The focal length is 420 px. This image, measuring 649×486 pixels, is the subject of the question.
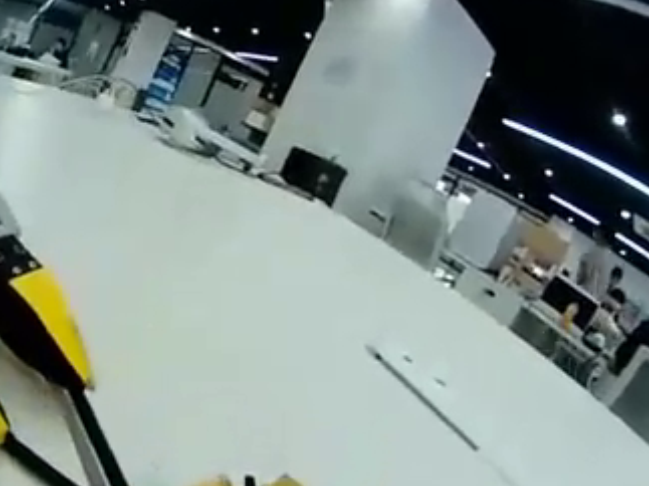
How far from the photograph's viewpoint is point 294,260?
0.47 meters

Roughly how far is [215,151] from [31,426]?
0.93 metres

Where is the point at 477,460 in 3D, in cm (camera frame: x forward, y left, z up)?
(24.3, -10.8, -13.9)

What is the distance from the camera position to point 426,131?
302.6cm

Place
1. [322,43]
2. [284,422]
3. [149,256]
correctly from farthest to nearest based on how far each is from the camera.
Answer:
[322,43] → [149,256] → [284,422]

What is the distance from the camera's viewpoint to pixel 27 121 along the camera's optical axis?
20.95 inches

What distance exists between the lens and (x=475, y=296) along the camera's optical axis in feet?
7.13

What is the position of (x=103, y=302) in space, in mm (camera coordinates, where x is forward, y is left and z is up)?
(204, 118, -31)

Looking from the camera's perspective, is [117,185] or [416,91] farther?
[416,91]

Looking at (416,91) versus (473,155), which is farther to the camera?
(473,155)

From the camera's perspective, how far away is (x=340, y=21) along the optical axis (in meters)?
3.08

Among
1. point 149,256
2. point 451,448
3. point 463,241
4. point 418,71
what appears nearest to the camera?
point 451,448

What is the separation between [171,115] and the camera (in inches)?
37.47

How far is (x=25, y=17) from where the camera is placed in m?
4.20

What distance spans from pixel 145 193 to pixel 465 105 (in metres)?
3.24

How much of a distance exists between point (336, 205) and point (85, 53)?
15.181 feet

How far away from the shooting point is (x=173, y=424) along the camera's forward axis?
0.491ft

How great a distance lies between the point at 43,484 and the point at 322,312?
28.2cm

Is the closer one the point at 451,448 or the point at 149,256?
the point at 451,448

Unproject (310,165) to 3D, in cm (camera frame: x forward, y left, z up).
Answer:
(266.7, 8.1, 49.0)

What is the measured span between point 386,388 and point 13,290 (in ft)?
0.79

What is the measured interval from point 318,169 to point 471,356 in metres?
2.26

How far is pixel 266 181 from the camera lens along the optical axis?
3.638 feet
